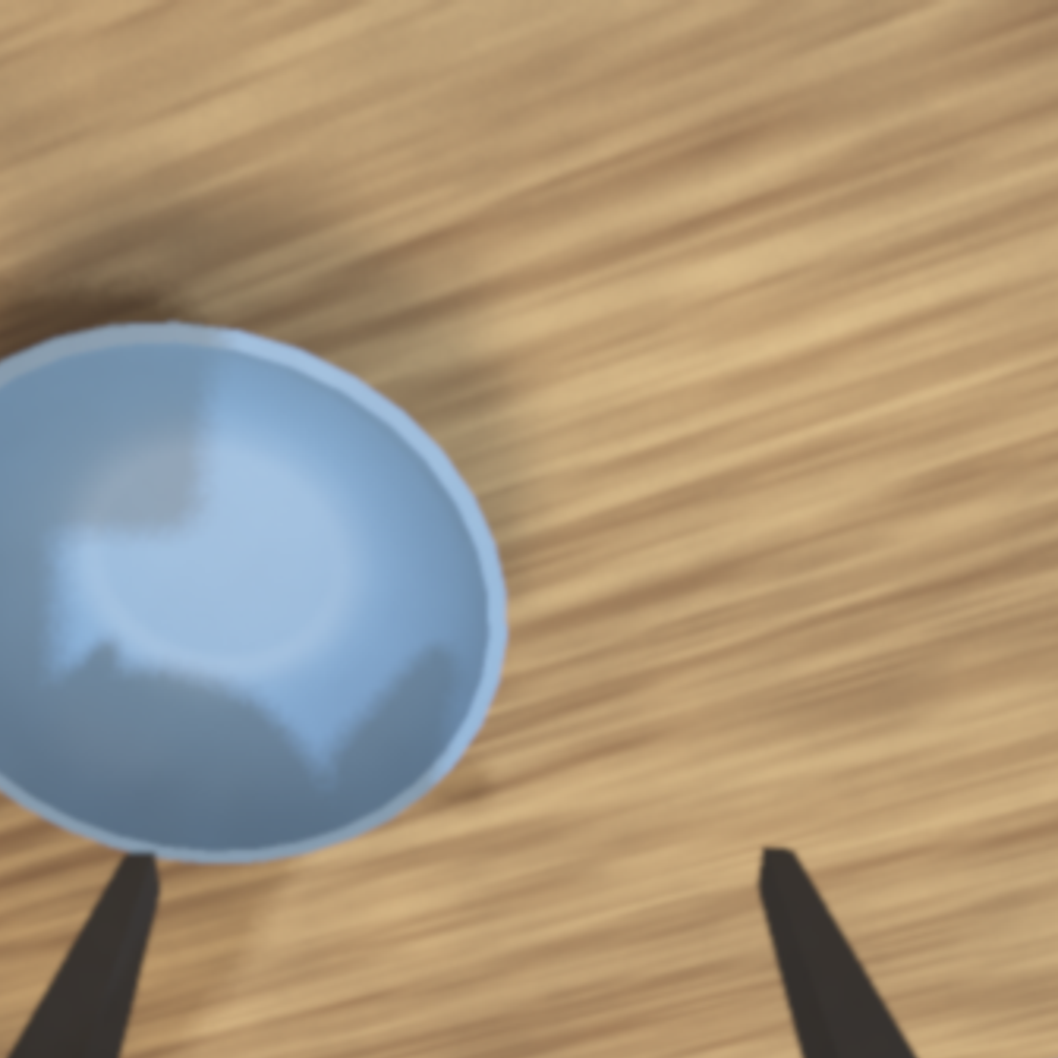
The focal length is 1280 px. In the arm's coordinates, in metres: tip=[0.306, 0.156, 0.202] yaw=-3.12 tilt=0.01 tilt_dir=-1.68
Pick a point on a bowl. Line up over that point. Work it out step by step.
Bowl: at (190, 593)
Spot straight below the gripper: (454, 380)
Offset right in the image ≈ -0.051 m
Offset up in the image ≈ -0.042 m
Image right, in the arm's axes = (cos(yaw), sin(yaw)) = (cos(-3.12), sin(-3.12)) = (-1.000, -0.022)
Image up, in the arm's axes = (-sin(yaw), cos(yaw)) = (0.022, -1.000)
Move = offset right × image right + offset up × image up = -0.051 × (-1.000, -0.022) + (-0.042) × (0.022, -1.000) = (0.050, 0.043) m
Target = tip + move = (0.306, 0.156) + (0.050, 0.043) = (0.356, 0.199) m
Distance to move = √(0.050² + 0.043²) = 0.066 m
Lined up already (within 0.02 m)? 0.066 ≥ 0.02, so no
